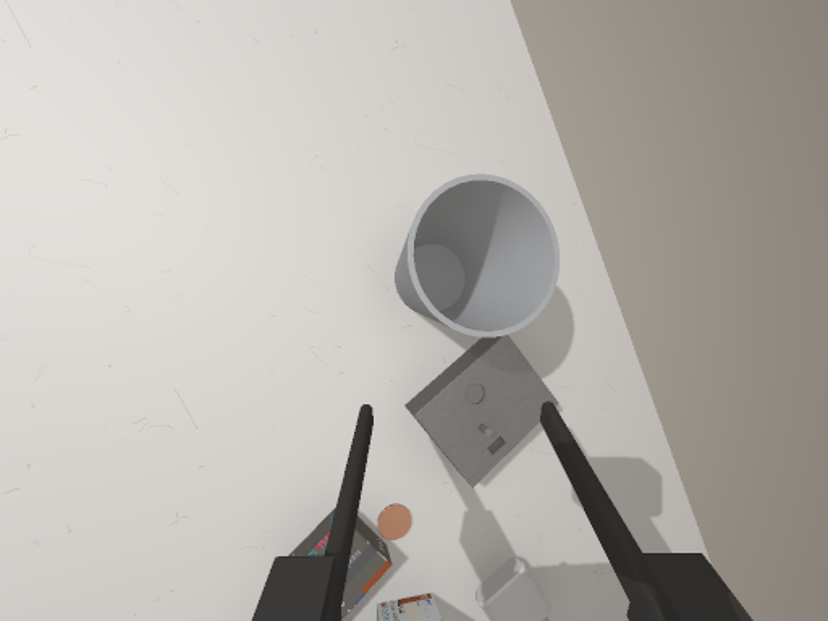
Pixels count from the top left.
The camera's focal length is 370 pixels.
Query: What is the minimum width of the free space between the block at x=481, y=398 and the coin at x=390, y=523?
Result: 44 millimeters.
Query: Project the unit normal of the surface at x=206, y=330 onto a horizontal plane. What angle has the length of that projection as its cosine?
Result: 90°.
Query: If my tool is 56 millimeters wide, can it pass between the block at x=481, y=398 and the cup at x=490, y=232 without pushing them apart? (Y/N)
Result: N.
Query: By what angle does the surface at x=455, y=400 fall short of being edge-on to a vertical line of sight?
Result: 90°.
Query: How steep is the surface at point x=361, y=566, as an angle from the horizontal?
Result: 0°.
